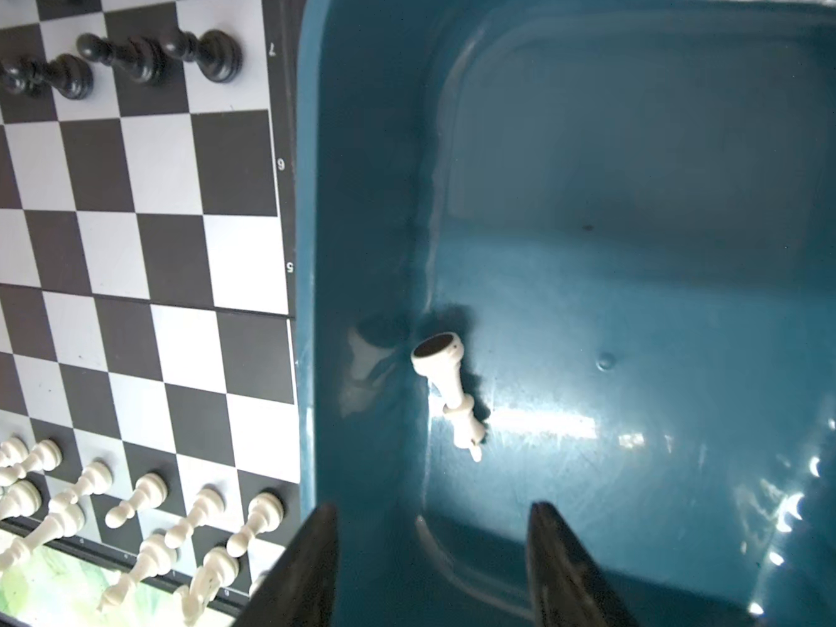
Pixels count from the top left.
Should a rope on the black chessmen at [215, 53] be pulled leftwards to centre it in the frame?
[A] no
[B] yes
[A]
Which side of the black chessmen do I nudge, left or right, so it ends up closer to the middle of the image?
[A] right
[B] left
[B]
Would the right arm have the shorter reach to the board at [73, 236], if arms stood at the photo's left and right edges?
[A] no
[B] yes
[A]
